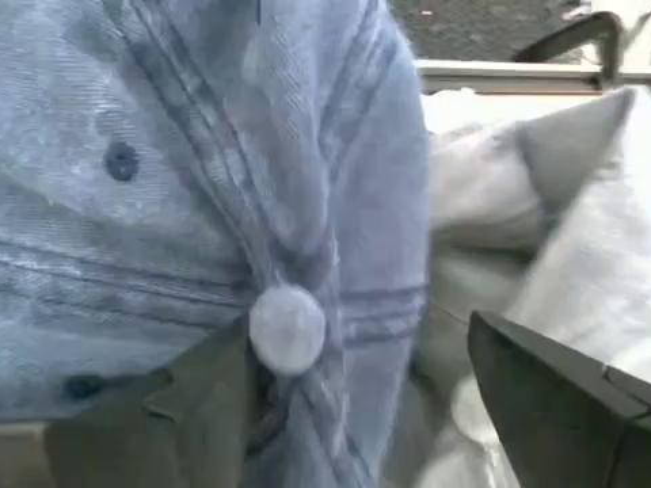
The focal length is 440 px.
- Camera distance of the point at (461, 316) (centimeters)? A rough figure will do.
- The camera is 14 cm from the point at (461, 316).
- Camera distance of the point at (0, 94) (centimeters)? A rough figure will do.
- The camera is 9 cm from the point at (0, 94).
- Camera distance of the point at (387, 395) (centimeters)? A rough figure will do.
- The camera is 11 cm from the point at (387, 395).
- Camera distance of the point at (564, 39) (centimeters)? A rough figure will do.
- The camera is 46 cm from the point at (564, 39).
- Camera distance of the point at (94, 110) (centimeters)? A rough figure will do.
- The camera is 9 cm from the point at (94, 110).
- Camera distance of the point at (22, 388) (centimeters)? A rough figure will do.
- The camera is 9 cm from the point at (22, 388).
